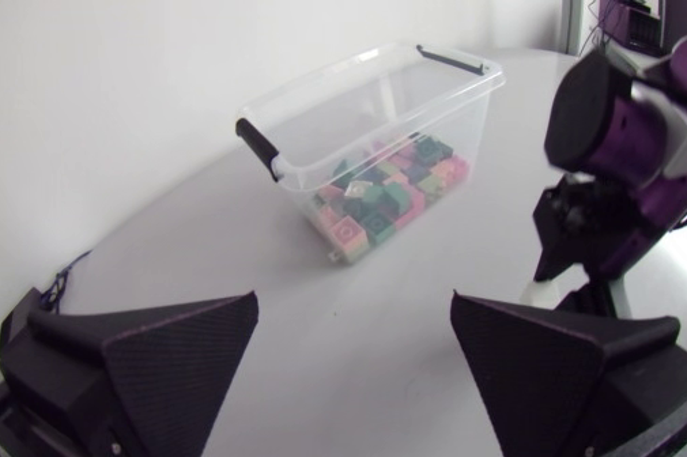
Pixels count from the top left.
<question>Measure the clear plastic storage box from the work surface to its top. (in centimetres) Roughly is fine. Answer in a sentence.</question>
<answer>Its top is 18 centimeters up.</answer>
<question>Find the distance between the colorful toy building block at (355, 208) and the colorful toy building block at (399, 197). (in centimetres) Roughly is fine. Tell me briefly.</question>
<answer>Best guess: 6 centimeters.</answer>
